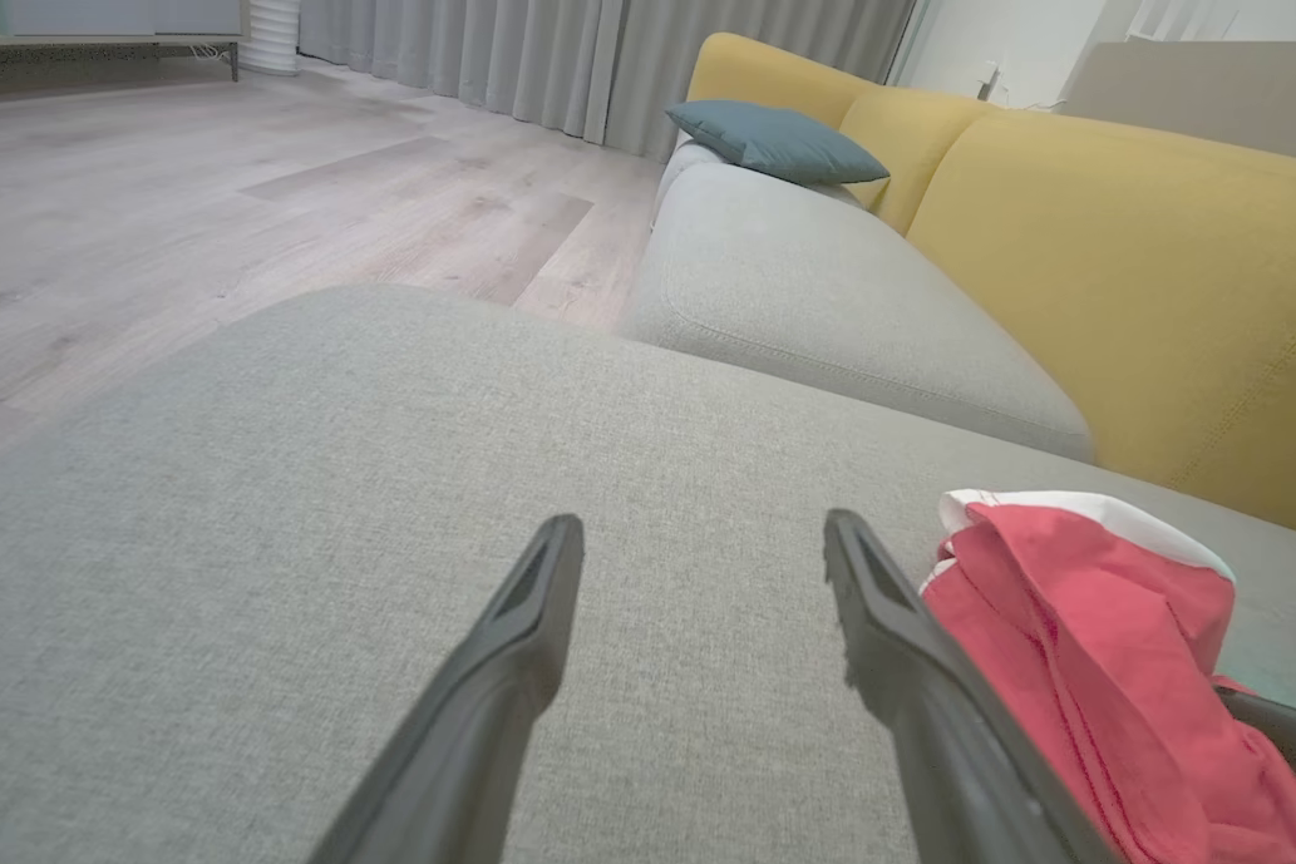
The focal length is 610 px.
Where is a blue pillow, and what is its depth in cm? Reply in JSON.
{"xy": [768, 139], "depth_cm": 157.0}
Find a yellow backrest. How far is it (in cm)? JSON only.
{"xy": [1247, 292], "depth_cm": 61.9}
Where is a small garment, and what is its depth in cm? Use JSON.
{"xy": [1080, 597], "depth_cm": 22.6}
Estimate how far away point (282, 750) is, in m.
0.17
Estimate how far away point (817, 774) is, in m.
0.20
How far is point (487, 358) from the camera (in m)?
0.37
